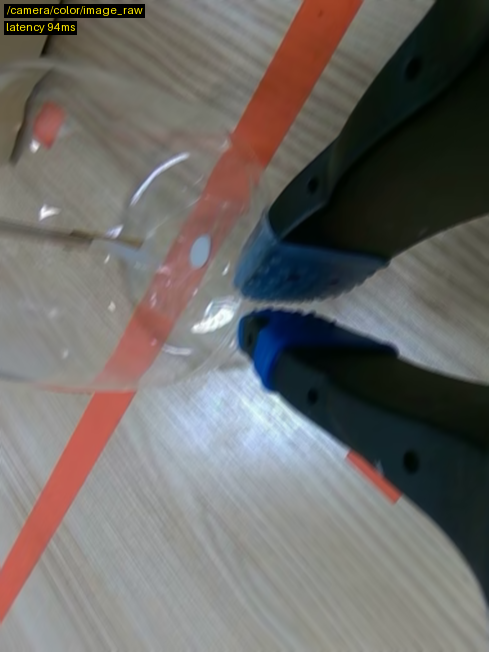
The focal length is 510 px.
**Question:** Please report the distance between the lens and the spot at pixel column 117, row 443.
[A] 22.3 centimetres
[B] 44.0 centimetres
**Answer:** [A]

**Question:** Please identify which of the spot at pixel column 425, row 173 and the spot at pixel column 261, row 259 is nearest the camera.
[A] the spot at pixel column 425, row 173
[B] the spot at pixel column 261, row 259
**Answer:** [A]

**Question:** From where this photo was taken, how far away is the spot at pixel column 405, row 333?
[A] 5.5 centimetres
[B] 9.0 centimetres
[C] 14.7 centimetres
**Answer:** [C]

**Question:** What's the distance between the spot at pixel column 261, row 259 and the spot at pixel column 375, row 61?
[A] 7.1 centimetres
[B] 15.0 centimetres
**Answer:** [A]

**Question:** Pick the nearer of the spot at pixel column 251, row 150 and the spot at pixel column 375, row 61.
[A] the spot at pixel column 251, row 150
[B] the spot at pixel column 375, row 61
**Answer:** [B]

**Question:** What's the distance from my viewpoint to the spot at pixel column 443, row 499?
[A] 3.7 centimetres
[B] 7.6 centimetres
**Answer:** [B]

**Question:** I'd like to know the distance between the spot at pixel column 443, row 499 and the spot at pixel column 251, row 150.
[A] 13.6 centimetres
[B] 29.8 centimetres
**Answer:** [A]

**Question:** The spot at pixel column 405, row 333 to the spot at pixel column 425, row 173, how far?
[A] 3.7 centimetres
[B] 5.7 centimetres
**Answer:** [B]

